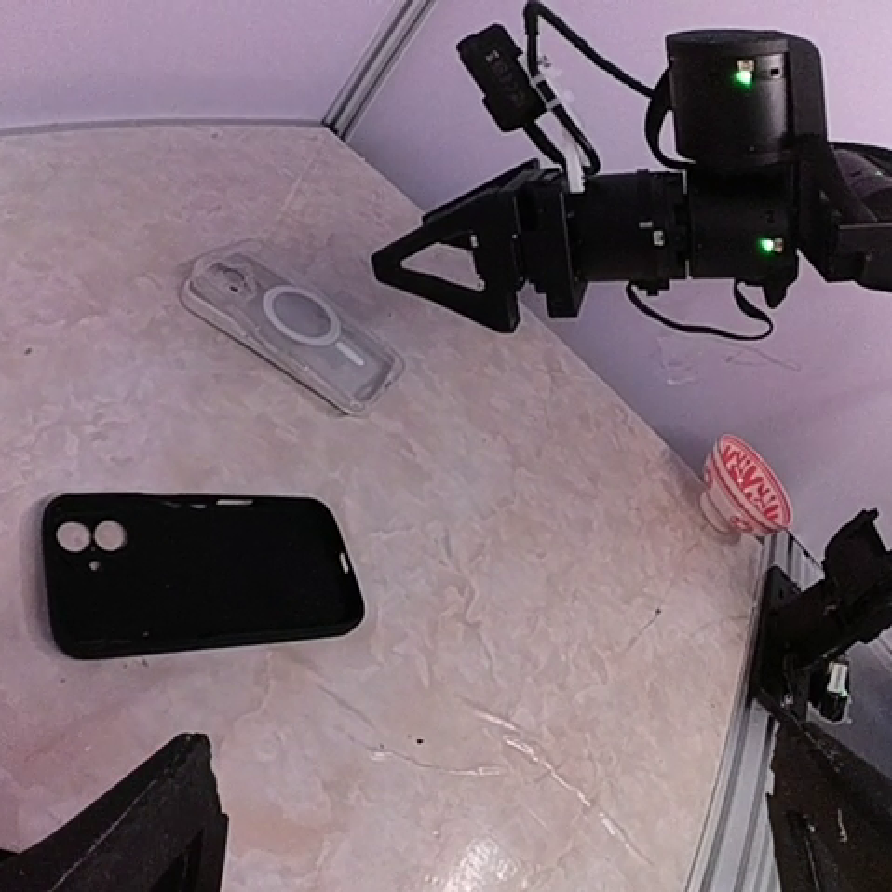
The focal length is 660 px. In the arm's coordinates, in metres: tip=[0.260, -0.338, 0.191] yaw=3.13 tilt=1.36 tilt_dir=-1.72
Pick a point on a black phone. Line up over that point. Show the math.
Black phone: at (151, 572)
Spot straight below the gripper: below the picture
Gap right in the picture ≈ -0.062 m
Gap up in the picture ≈ 0.127 m
Picture right, in the arm's axes = (cos(yaw), sin(yaw)) = (cos(3.13), sin(3.13)) = (-1.000, 0.012)
Picture up, in the arm's axes = (-sin(yaw), cos(yaw)) = (-0.012, -1.000)
Move = gap right × picture right + gap up × picture up = -0.062 × (-1.000, 0.012) + 0.127 × (-0.012, -1.000) = (0.060, -0.128) m
Target = tip + move = (0.260, -0.338) + (0.060, -0.128) = (0.320, -0.466) m
Distance to move = √(0.060² + (-0.128)²) = 0.141 m
Lined up to begin with (within 0.02 m)? 0.141 ≥ 0.02, so no
